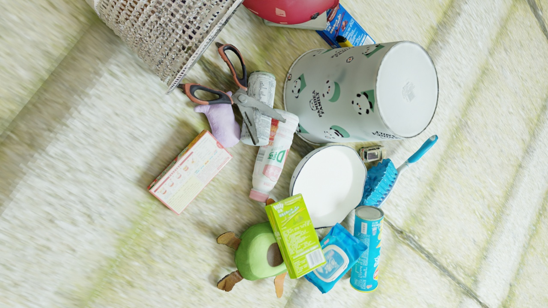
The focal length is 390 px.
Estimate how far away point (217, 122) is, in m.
0.765
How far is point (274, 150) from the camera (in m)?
0.804
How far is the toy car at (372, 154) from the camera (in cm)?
102.2
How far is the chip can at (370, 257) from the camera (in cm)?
97.3
